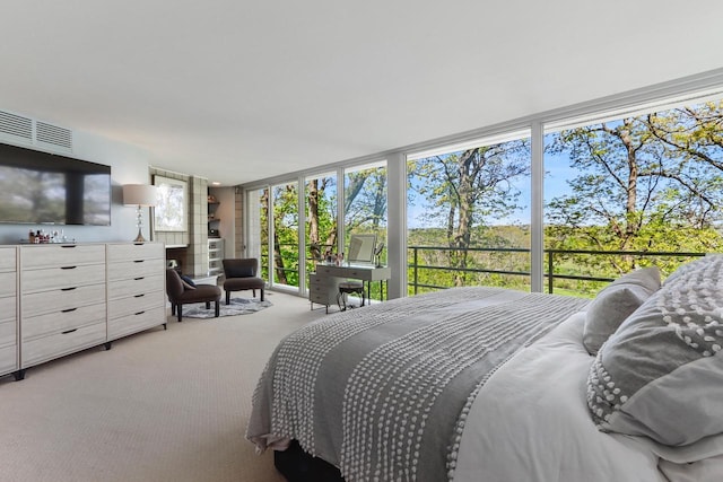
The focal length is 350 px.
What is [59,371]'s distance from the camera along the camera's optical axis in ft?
9.32

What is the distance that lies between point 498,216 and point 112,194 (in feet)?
17.7

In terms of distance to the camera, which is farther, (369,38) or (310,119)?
(310,119)

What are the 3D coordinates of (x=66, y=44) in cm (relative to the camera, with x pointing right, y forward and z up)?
(-178, 209, 118)

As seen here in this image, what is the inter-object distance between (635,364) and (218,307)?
15.4ft

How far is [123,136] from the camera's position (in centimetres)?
398

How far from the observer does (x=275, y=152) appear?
16.0 feet

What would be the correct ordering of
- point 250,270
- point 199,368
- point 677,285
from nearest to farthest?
point 677,285 → point 199,368 → point 250,270

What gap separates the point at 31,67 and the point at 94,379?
7.51 ft

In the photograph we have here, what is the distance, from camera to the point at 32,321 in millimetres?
2783

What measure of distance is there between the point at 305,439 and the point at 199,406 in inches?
50.8

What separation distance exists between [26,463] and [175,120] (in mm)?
2901

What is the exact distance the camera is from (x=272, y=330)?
405 cm

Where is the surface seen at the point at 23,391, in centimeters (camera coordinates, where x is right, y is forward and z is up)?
(-243, 249, -108)

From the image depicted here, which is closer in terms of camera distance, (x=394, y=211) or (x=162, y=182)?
(x=394, y=211)

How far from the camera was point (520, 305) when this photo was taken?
2.01 m

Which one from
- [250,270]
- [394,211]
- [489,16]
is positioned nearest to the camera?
[489,16]

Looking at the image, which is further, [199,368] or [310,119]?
[310,119]

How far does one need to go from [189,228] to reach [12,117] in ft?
12.1

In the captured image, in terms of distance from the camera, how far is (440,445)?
0.91 metres

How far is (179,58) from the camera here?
2.25 m

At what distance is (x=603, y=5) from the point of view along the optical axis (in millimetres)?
1780

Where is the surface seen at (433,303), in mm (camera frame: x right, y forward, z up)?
(416, 2006, -360)
